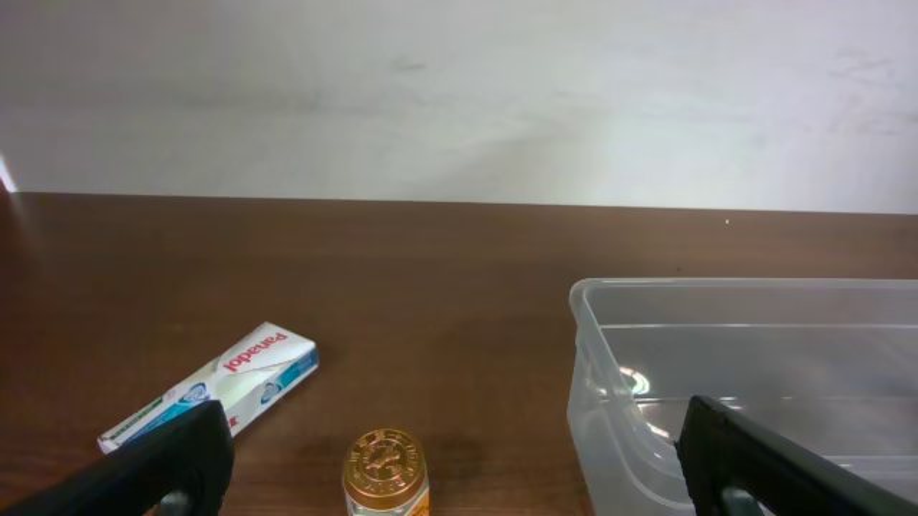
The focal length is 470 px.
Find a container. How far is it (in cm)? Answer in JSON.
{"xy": [746, 295], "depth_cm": 29.2}
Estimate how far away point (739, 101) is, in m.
0.592
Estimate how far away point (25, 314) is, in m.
0.393
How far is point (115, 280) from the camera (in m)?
0.444
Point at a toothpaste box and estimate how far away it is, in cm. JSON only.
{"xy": [217, 387], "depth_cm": 28.8}
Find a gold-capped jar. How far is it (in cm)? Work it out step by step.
Position in the image: (385, 470)
Endpoints: (343, 472), (426, 472)
Apparent span = 426 - 343 = 83 px
Physical span ~ 4.0 cm
Depth = focal length * physical span / apparent span = 470 * 4.0 / 83 = 22.7 cm
